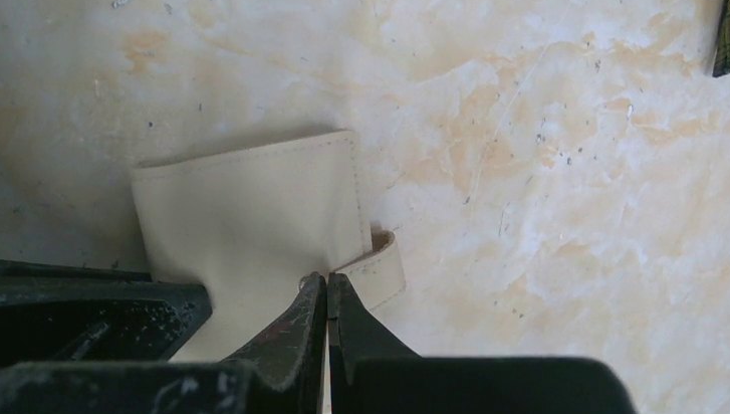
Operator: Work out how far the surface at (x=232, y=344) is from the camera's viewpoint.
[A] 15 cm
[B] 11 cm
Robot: A
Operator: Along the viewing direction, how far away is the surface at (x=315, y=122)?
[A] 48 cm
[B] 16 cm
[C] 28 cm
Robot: B
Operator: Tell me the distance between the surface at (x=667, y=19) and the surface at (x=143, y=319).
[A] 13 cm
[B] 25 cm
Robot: B
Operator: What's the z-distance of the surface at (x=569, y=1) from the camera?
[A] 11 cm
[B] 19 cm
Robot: B
